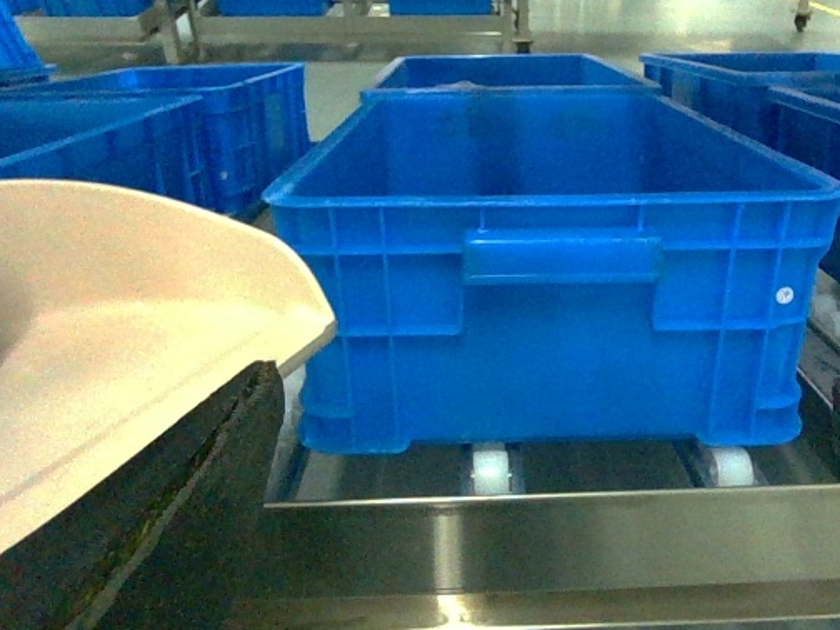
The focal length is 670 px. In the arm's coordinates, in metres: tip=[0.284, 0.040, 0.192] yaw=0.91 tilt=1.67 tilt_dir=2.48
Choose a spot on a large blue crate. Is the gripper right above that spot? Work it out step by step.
Large blue crate: pixel (560, 257)
Going straight down, the gripper lands: below the picture
Gap right in the picture ≈ 0.021 m
Gap up in the picture ≈ 0.227 m
Picture right, in the arm's axes = (cos(yaw), sin(yaw)) = (cos(0.91), sin(0.91)) = (0.614, 0.790)
Picture up, in the arm's axes = (-sin(yaw), cos(yaw)) = (-0.790, 0.614)
Move = gap right · picture right + gap up · picture up = 0.021 · (0.614, 0.790) + 0.227 · (-0.790, 0.614) = (-0.166, 0.156) m
New position = tip + move = (0.284, 0.040) + (-0.166, 0.156) = (0.118, 0.196) m
Length of the move = √((-0.166)² + 0.156²) = 0.228 m
Lined up (within 0.02 m)? 0.228 ≥ 0.02, so no
